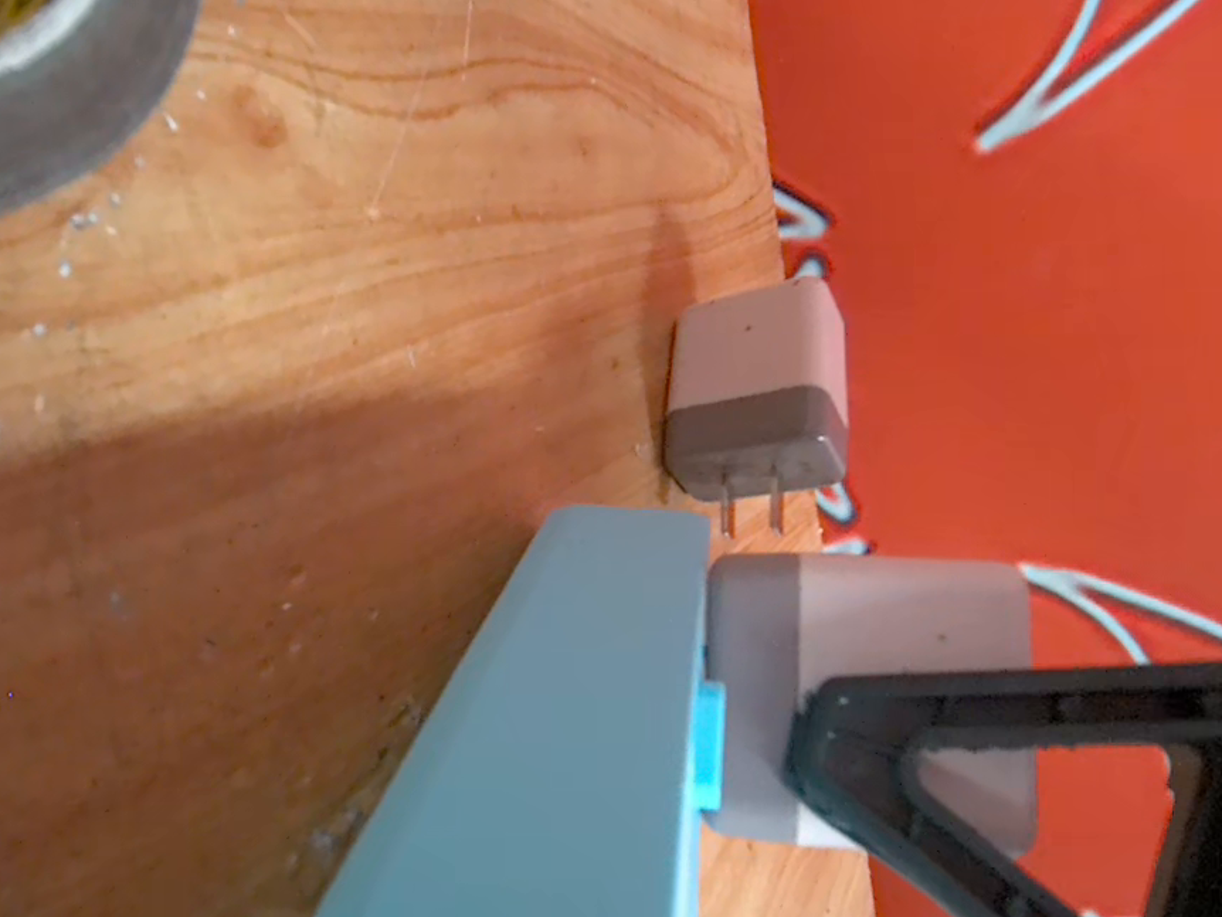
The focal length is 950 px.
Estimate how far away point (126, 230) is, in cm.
10.6
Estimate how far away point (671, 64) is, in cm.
26.2
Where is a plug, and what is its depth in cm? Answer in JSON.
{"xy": [759, 362], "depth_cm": 24.7}
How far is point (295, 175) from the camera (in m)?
0.131
